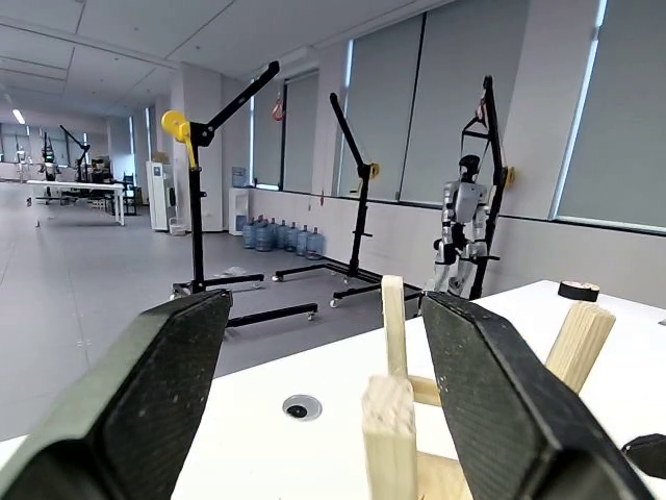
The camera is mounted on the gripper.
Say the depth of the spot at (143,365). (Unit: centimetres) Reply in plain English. From where the picture was taken, the spot at (143,365) is about 5.7 cm away.
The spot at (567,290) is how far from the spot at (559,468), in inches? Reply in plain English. The 3D distance between the spot at (559,468) and the spot at (567,290) comes to 51.1 in.
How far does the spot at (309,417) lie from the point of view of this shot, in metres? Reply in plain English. The spot at (309,417) sits 0.445 m from the camera.
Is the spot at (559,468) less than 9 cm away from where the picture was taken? Yes.
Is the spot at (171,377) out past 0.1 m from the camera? No.
